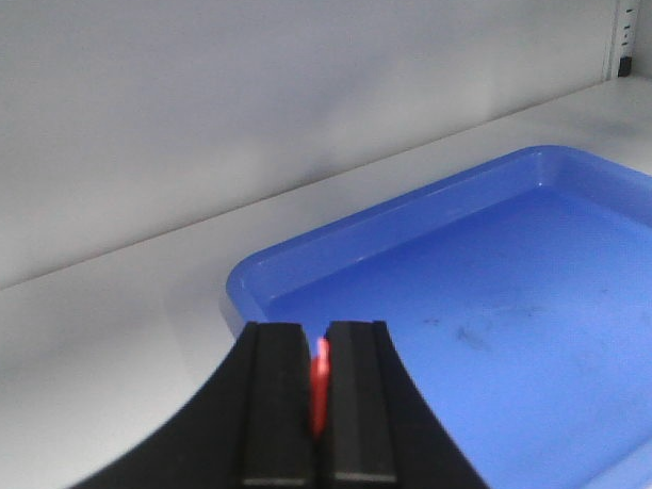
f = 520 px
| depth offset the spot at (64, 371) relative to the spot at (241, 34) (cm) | -10 |
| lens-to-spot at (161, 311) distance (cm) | 40 |
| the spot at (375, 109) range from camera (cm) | 55 |
